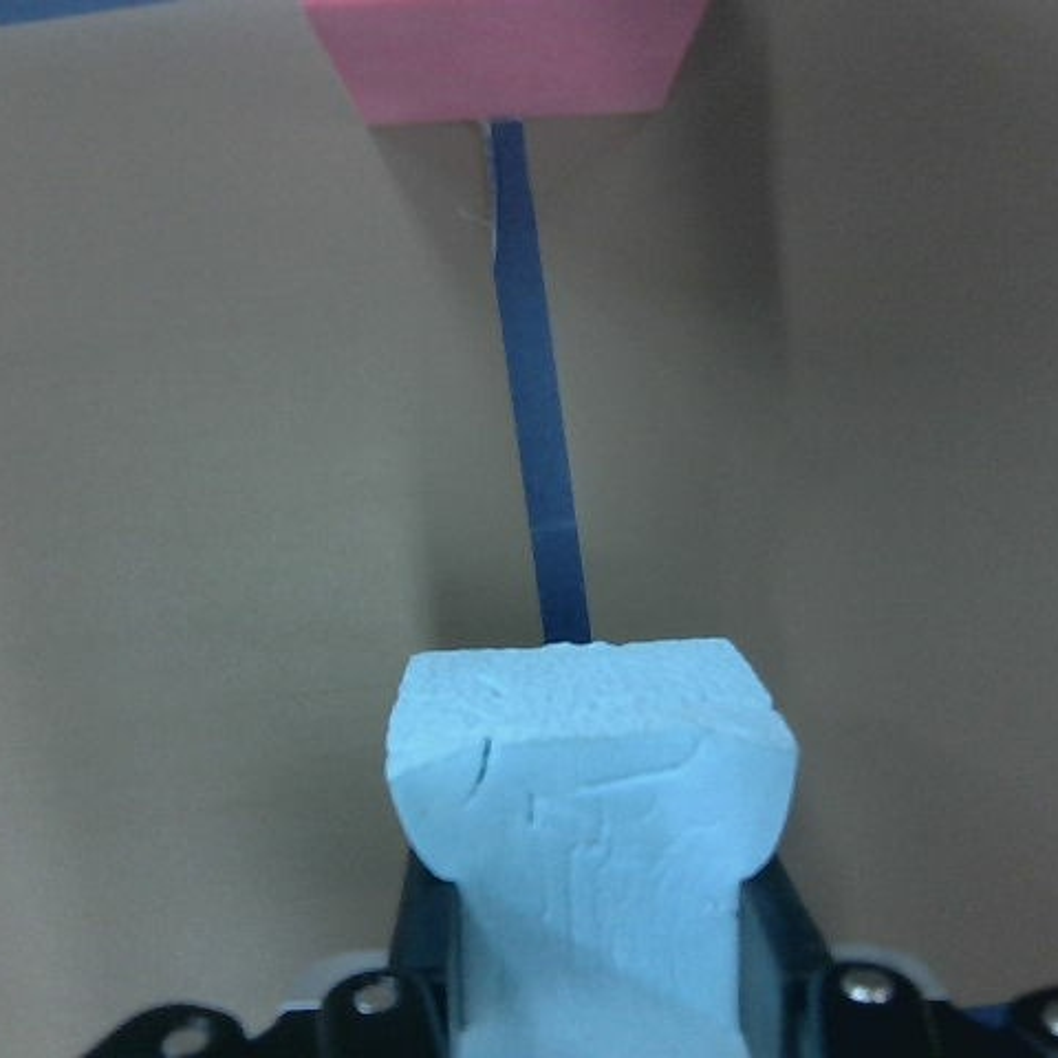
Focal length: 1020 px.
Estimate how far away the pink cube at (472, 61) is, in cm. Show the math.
True size ≈ 5.8 cm
Edges: (336, 61), (679, 61)
Size in the image = 679 - 336 = 343 px
Depth = focal length × true size / size in the image = 1020 × 5.8 / 343 = 17.2 cm
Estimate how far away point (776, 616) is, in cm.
21.3
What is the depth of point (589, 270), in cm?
20.6
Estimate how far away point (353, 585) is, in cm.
21.2
